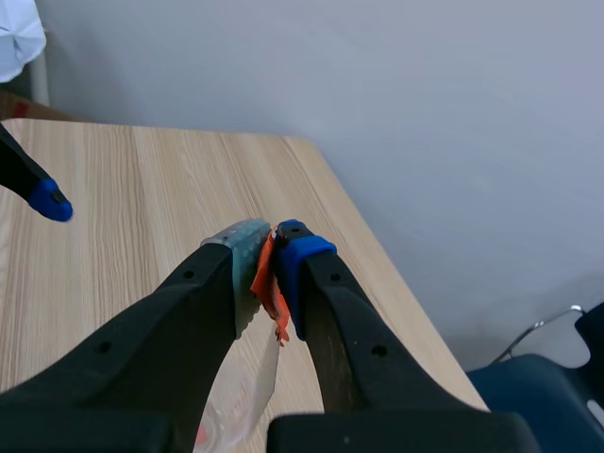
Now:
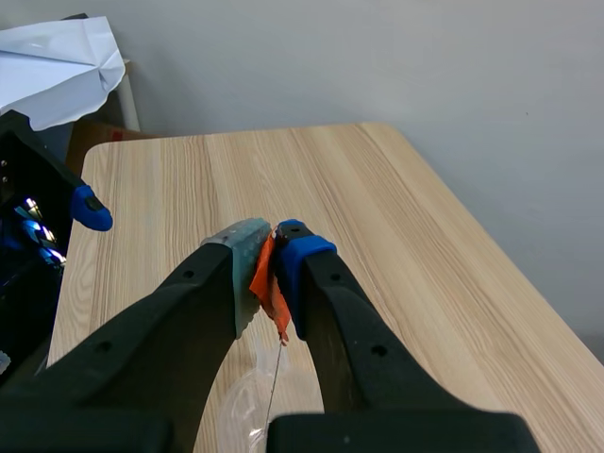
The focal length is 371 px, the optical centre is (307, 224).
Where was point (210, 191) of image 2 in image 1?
[137, 184]
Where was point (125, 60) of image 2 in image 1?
[45, 31]
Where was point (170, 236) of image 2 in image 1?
[93, 225]
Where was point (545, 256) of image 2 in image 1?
[425, 269]
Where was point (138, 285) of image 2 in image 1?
[58, 272]
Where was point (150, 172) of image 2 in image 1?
[72, 157]
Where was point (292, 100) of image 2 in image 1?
[221, 104]
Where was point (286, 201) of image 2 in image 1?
[211, 202]
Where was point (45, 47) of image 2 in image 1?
out of view
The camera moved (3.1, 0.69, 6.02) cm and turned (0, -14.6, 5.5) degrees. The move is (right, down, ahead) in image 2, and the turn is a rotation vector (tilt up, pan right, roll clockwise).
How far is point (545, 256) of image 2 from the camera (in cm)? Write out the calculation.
Same point in image 1: (425, 269)
Lens distortion: small
With the camera's turn undone = (425, 269) rotated by (0, 14.6, -5.5) degrees = (545, 257)
Parallax in y = 257 - 256 = 1 px, too small to triangulate
Depth ≈ 89.8 cm
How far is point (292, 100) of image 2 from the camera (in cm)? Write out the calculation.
Same point in image 1: (221, 104)
Lens distortion: small
With the camera's turn undone = (221, 104) rotated by (0, 14.6, -5.5) degrees = (306, 112)
Parallax in x = 306 - 292 = 14 px
Pixels from centre = 306 - 307 = -1 px
Depth = (focal length * move right - pixels from centre * move ahead) / parallax = (371 * 3.1 - (-1) * 6.02) / 14 = (1150.1 - (-6.02)) / 14 = 1156.12 / 14 = 82.6 cm
